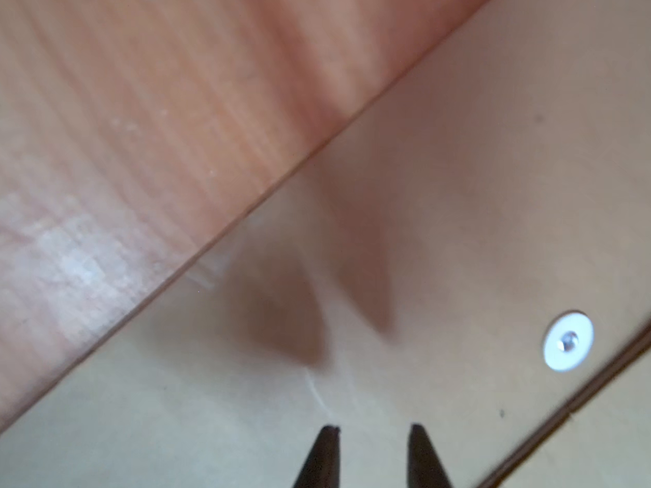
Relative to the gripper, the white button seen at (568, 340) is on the right.
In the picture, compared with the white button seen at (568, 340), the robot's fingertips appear lower.
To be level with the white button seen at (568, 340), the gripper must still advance 0.05 metres.
